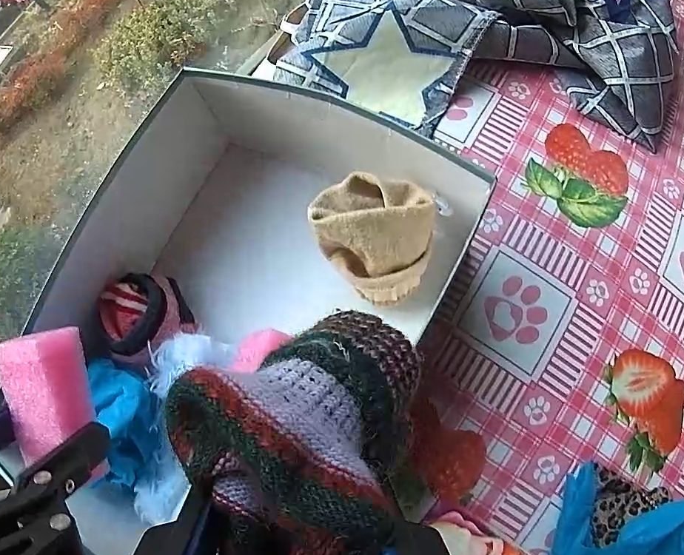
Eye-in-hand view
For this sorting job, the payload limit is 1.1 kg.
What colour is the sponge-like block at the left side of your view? Pink
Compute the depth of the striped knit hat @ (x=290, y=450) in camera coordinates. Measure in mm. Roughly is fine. Roughly 83 mm
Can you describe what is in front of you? An open box sits on a patterned tablecloth, holding a folded tan knit item, a rolled-up striped item, a sponge-like block and some soft, crumpled materials. A multicoloured knitted item is close to me at the near side of the box. Checked fabric with a star on it lies beyond the box, and plants and bare ground are visible off to the left.
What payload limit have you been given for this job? The payload limit is 1.1 kg.
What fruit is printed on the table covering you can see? Strawberries are printed on it.
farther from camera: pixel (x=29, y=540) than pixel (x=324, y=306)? No
